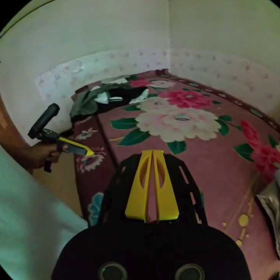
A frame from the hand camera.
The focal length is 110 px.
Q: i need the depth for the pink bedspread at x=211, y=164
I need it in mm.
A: 501 millimetres
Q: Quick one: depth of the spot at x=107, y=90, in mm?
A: 1203 millimetres
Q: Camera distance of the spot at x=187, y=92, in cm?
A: 140.6 centimetres
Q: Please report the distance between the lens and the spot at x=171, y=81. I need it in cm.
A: 194.3 centimetres
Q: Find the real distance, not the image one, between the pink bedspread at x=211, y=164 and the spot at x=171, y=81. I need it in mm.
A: 1963 millimetres
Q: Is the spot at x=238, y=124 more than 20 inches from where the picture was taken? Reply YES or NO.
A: YES
